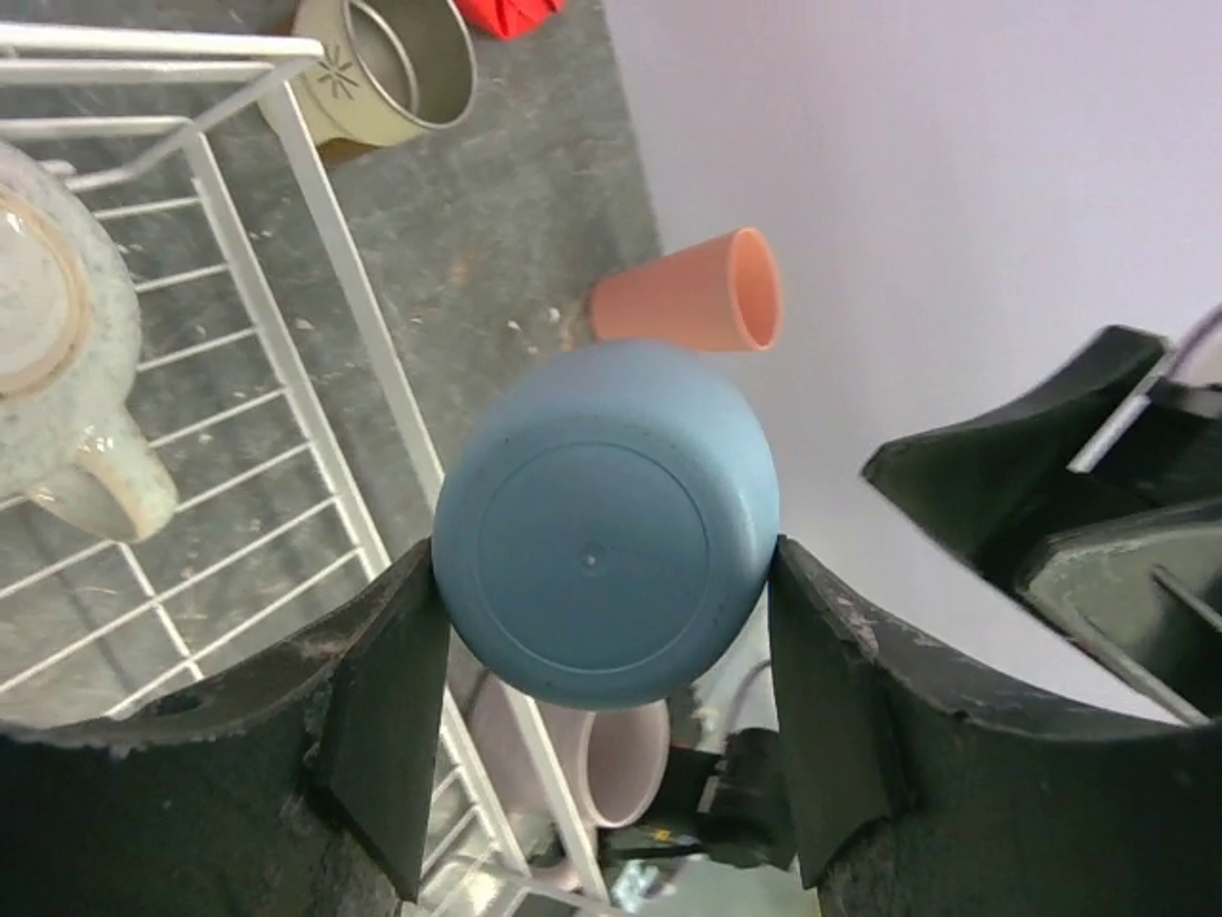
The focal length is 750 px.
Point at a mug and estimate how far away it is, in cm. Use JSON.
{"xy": [79, 457], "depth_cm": 18.8}
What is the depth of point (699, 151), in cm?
68.7
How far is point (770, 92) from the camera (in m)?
0.636
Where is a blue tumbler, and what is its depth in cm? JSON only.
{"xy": [608, 507], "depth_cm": 11.4}
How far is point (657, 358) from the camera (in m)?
0.133
